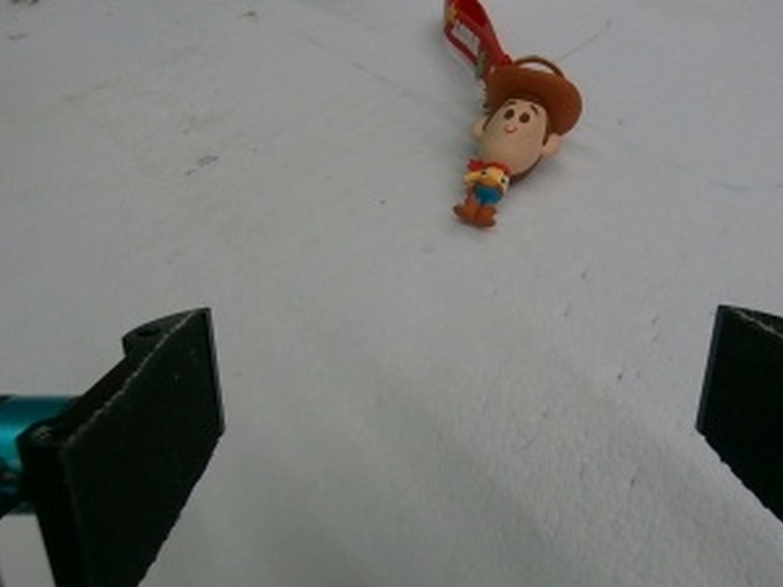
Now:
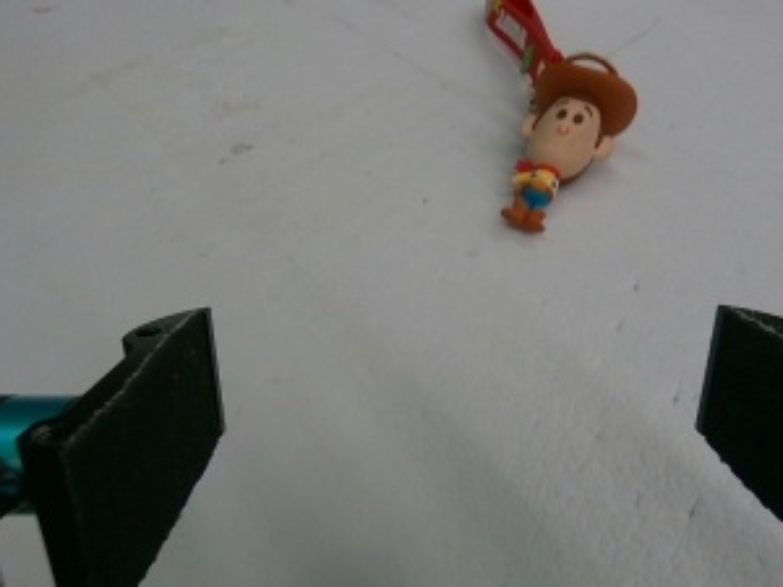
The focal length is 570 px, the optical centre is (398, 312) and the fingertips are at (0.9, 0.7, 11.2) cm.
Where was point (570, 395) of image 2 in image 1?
[518, 377]
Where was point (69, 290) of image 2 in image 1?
[49, 298]
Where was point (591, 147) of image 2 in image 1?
[538, 144]
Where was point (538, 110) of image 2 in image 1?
[490, 112]
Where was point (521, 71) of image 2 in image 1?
[476, 76]
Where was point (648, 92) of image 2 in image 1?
[598, 92]
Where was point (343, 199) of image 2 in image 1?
[304, 203]
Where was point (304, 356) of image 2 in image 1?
[266, 351]
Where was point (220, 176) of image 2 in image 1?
[187, 186]
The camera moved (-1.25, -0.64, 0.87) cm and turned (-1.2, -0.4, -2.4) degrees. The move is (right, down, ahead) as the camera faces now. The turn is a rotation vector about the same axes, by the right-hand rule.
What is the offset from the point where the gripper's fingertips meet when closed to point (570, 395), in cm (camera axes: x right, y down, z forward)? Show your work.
In image 1: (518, 377)
Lens distortion: small
Corrected for the turn = (518, 377) rotated by (1.2, 0.4, 2.4) degrees = (519, 370)
Disparity in x = 519 - 570 = -51 px
Pixels from centre = 519 - 398 = 121 px
Depth = (focal length · move right - pixels from centre · move ahead) / disparity = (570 · (-1.25) - 121 · 0.87) / (-51) = (-712.5 - 105.27) / (-51) = -817.77 / (-51) = 16.0 cm
Right of the camera = (x - centre x) · depth / focal length = (570 - 398) · 16.0 / 570 = 4.8 cm
Down from the camera = (y - centre y) · depth / focal length = (395 - 312) · 16.0 / 570 = 2.3 cm
Offset = (right, down, depth) - fingertips = (4.8, 2.3, 16.0) - (0.9, 0.7, 11.2) = (3.9, 1.6, 4.8) cm
Between the fingers? no
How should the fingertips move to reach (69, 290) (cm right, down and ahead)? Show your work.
In image 1: (49, 298)
Lens distortion: small
Corrected for the turn = (49, 298) rotated by (1.2, 0.4, 2.4) degrees = (55, 272)
Disparity in y = 272 - 290 = -18 px
Pixels from centre = 272 - 312 = -40 px
Depth = (focal length · move down - pixels from centre · move ahead) / disparity = (570 · (-0.64) - (-40) · 0.87) / (-18) = (-364.8 - (-34.8)) / (-18) = -330 / (-18) = 18.3 cm
Right of the camera = (x - centre x) · depth / focal length = (69 - 398) · 18.3 / 570 = -10.6 cm
Down from the camera = (y - centre y) · depth / focal length = (290 - 312) · 18.3 / 570 = -0.7 cm
Offset = (right, down, depth) - fingertips = (-10.6, -0.7, 18.3) - (0.9, 0.7, 11.2) = (-11.5, -1.4, 7.1) cm
Between the fingers? no
